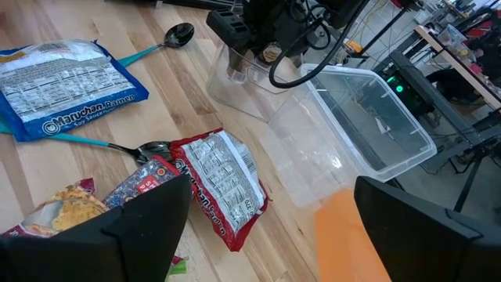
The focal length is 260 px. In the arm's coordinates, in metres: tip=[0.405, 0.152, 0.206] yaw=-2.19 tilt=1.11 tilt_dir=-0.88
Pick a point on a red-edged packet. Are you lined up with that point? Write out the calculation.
Red-edged packet: at (221, 186)
Spot straight below the gripper: (164, 281)
Error right in the image ≈ 0.034 m
Error up in the image ≈ 0.093 m
Image right, in the arm's axes = (cos(yaw), sin(yaw)) = (cos(-2.19), sin(-2.19)) = (-0.580, -0.814)
Image up, in the arm's axes = (-sin(yaw), cos(yaw)) = (0.814, -0.580)
Move = error right × image right + error up × image up = 0.034 × (-0.580, -0.814) + 0.093 × (0.814, -0.580) = (0.056, -0.082) m
Goal = tip + move = (0.405, 0.152) + (0.056, -0.082) = (0.461, 0.070) m
Length of the move = √(0.056² + (-0.082)²) = 0.099 m
Lined up (within 0.02 m)? 0.099 ≥ 0.02, so no
